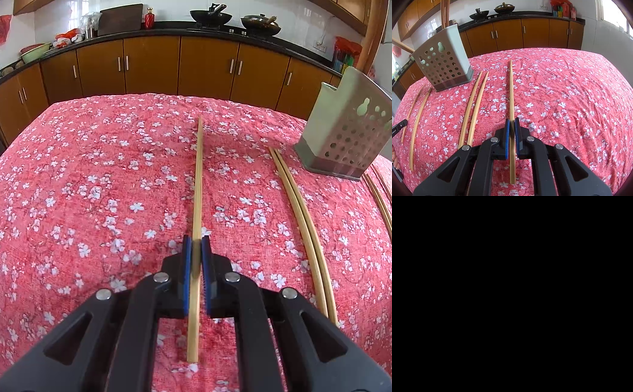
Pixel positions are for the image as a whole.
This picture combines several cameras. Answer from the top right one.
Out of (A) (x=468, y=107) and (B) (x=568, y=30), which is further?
(B) (x=568, y=30)

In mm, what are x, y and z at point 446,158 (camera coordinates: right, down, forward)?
(-104, 95, 95)

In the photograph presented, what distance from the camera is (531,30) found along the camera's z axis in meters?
1.019

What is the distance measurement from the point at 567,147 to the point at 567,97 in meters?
0.088

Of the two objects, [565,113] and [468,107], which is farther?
[468,107]

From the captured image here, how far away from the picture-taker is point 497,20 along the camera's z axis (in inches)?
34.28

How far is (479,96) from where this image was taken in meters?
0.165

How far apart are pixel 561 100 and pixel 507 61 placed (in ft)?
0.590

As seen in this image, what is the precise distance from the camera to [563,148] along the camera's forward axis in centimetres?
6.0

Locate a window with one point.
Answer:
(614, 13)

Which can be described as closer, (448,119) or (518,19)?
(448,119)

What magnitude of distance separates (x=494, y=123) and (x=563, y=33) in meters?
1.616

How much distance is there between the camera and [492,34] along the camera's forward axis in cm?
101.4

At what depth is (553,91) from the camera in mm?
159

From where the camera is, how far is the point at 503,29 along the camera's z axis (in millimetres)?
983

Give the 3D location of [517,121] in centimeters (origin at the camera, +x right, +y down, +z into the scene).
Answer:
(0.6, 2.8, 10.9)

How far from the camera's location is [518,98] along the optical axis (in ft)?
0.519

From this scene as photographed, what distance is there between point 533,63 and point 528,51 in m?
0.091
